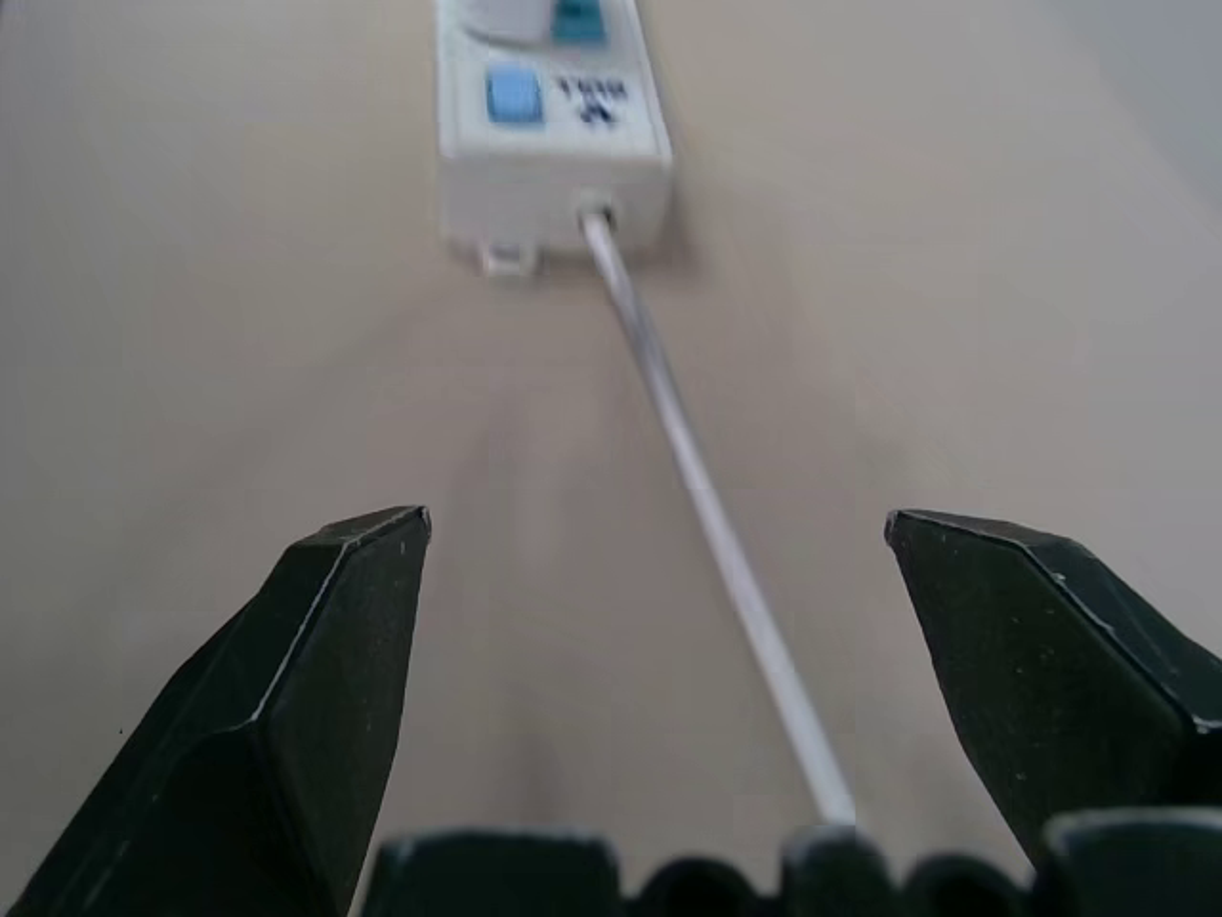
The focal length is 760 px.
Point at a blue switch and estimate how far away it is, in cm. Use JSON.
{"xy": [516, 96], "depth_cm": 19.8}
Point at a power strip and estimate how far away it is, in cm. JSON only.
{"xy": [548, 125], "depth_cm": 19.8}
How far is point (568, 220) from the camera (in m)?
0.208
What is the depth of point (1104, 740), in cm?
6.4
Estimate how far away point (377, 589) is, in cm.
8.3
